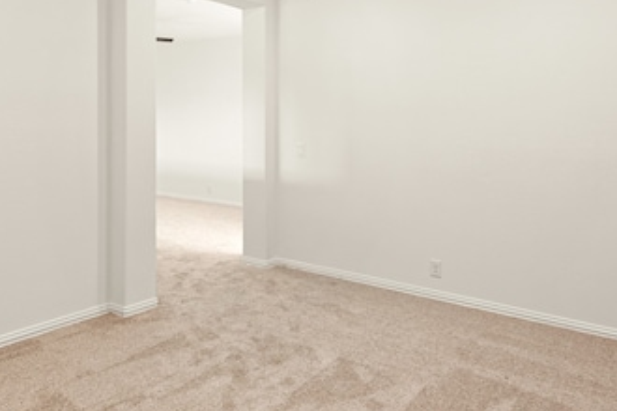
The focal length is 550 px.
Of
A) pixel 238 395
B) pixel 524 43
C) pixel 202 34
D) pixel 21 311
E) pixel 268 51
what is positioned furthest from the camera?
pixel 202 34

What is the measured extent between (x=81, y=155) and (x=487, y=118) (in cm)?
284

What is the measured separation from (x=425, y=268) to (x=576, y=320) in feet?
3.40

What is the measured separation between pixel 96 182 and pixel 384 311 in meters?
2.21

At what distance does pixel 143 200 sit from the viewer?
377cm

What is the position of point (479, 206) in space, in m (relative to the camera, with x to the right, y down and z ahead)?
(1.22, -0.02, 4.17)

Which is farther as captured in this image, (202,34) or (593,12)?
(202,34)

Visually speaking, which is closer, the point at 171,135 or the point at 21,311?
the point at 21,311

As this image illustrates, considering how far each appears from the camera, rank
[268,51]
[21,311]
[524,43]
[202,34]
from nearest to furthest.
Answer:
[21,311]
[524,43]
[268,51]
[202,34]

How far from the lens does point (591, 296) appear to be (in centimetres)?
383

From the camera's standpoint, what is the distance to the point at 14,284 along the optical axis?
3.17 m

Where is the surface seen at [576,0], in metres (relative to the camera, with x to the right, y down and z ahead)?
(1.71, -1.34, 3.64)

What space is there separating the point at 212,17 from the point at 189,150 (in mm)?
2677

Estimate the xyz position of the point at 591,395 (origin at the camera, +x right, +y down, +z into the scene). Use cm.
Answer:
(137, 91, 299)

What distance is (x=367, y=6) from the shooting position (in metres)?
4.44

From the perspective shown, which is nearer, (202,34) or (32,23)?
(32,23)

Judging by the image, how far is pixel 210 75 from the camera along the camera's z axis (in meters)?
8.53

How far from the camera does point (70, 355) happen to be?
3.06m

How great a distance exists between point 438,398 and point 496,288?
5.05 feet

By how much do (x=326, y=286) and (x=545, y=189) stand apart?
1.78 m

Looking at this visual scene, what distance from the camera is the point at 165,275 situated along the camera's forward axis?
470 centimetres

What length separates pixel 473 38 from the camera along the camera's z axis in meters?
4.03

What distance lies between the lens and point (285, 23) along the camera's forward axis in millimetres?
4895
